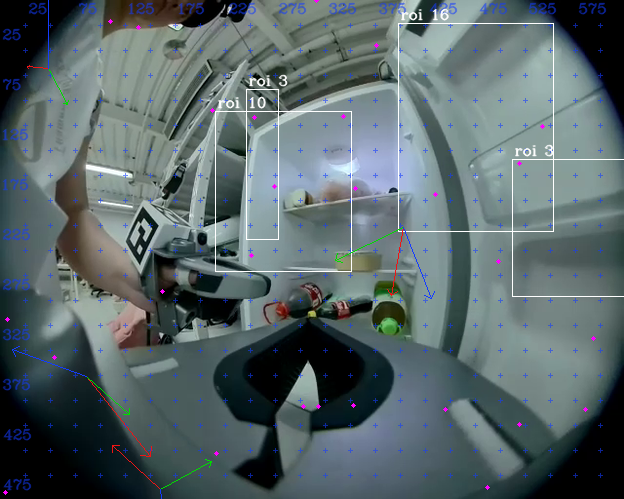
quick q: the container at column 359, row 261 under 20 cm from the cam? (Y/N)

N

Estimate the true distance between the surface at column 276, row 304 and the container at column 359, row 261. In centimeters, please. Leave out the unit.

28.5

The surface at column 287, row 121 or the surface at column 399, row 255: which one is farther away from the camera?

surface at column 399, row 255

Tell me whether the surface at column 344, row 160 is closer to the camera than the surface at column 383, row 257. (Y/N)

Y

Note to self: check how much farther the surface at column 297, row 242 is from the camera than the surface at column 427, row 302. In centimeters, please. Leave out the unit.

35.2

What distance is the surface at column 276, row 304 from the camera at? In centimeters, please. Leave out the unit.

43.9

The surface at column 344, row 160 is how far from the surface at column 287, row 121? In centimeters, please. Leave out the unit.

25.4

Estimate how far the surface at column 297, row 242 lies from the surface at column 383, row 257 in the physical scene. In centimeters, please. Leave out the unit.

37.3

